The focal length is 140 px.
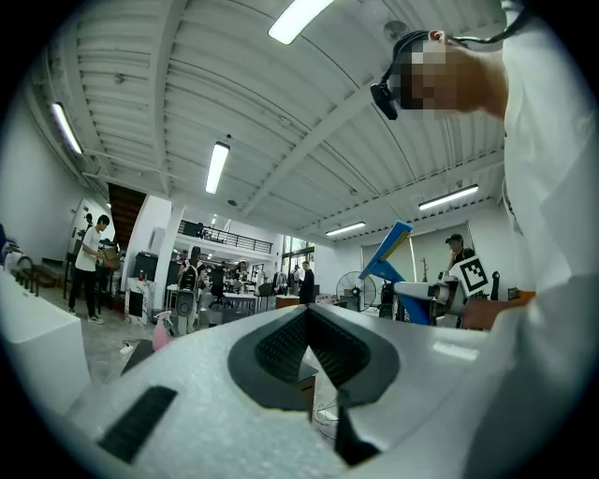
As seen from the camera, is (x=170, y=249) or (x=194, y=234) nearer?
(x=170, y=249)

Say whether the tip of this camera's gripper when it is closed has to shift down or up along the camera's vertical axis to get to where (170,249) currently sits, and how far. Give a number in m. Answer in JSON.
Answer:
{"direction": "down", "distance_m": 0.196}

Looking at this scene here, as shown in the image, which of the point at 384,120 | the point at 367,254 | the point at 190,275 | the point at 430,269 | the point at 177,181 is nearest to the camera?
the point at 384,120

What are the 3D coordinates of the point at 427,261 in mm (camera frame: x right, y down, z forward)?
(3604, 692, 3274)

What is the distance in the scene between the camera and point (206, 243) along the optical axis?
5788mm

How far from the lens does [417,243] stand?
353.3cm

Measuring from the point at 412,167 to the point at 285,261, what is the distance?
451.7 centimetres

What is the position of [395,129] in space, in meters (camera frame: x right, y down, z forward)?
(1.147, -1.338, 1.300)

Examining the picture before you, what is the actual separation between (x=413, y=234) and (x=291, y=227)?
3749mm

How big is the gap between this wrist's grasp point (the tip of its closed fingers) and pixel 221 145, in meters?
1.947

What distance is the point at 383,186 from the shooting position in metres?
2.349

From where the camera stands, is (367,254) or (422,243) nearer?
(422,243)

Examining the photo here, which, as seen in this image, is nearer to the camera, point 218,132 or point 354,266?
point 218,132

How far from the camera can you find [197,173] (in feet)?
7.127

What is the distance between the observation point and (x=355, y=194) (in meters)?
2.602

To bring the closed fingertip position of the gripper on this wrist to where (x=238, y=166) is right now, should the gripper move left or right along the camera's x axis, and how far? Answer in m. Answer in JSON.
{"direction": "left", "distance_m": 1.074}

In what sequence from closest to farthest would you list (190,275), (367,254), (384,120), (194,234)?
(384,120), (190,275), (367,254), (194,234)

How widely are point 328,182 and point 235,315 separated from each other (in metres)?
3.526

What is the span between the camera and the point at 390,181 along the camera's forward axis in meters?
2.182

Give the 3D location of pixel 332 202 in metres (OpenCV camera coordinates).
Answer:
(0.663, -0.772, 3.008)

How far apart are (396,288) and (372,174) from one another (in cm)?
240.6

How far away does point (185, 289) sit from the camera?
1.842m

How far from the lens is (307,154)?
6.098 feet

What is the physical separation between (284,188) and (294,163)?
89.5 cm

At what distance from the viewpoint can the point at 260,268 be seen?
17.479ft

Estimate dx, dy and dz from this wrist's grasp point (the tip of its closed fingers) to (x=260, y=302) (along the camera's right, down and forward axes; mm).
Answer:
(-1302, 1965, 3941)

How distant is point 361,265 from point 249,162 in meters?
4.350
